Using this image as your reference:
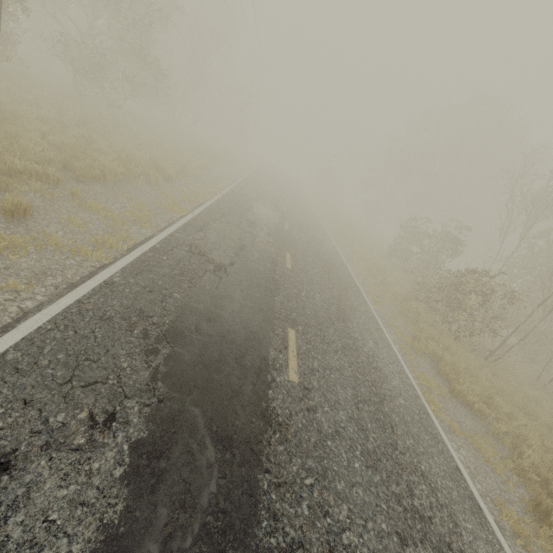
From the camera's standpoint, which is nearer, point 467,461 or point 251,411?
point 251,411

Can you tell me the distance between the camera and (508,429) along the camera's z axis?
6938 millimetres

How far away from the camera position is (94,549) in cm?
207

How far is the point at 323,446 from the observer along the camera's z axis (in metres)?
3.84

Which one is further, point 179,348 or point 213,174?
point 213,174

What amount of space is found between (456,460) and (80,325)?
682 cm

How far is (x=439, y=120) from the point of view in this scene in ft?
107

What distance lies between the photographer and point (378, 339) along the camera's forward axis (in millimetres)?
8086

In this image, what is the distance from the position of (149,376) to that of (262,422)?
1.58 meters

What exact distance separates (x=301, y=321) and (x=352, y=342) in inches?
61.5

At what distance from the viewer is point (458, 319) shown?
1134 cm

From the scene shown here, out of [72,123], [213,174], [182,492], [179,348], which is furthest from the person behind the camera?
[213,174]

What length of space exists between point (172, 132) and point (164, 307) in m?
22.4

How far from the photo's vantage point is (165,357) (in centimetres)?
385

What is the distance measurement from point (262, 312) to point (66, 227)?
14.3 ft

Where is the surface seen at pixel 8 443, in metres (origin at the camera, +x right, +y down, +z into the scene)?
(-2.29, 1.43, 2.36)

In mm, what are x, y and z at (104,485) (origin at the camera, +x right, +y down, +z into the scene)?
(-1500, 1816, 2406)

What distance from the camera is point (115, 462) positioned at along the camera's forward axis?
2578 mm

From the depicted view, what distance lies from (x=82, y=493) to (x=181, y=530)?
0.89 metres

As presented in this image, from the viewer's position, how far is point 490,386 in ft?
30.4

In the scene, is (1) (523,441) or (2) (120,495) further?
(1) (523,441)

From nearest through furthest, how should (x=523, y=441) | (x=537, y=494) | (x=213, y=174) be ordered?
(x=537, y=494)
(x=523, y=441)
(x=213, y=174)

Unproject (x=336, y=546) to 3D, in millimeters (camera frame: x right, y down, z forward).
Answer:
(621, 2794, 2861)
